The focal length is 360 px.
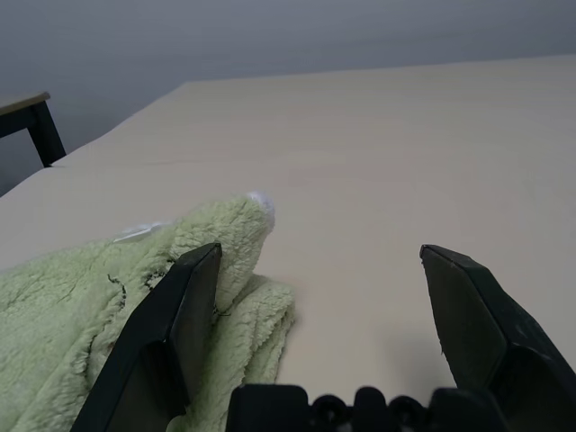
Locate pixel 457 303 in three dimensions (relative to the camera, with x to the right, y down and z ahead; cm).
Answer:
(4.5, 2.3, 9.6)

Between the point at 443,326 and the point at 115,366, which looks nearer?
the point at 115,366

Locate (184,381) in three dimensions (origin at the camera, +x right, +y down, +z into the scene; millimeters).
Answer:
(-25, 38, 83)

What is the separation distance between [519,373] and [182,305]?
0.249 feet

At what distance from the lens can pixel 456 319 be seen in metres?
0.096

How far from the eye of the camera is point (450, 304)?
100mm

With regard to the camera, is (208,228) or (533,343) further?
(208,228)

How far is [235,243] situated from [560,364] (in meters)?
0.097

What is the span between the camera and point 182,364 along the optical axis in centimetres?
8.2

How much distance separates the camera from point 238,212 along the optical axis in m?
0.131

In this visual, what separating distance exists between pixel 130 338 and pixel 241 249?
6.0 centimetres

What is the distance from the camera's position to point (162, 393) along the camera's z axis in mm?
81

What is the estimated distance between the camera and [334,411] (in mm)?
65

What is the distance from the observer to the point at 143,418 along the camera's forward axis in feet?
0.236

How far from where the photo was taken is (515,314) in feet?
0.261

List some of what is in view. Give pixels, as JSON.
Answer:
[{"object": "small white tag", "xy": [260, 201]}]

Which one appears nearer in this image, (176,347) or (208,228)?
(176,347)
